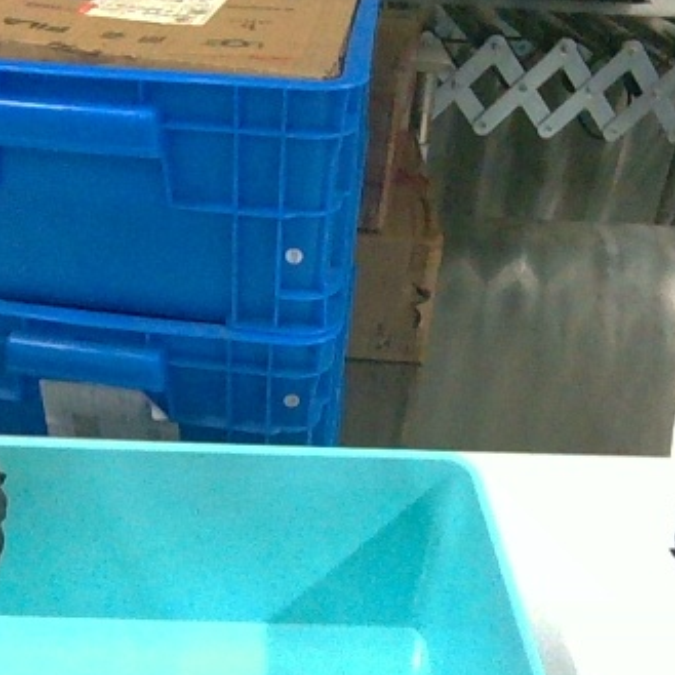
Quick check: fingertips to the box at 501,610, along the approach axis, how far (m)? 0.118
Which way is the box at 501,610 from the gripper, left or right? right
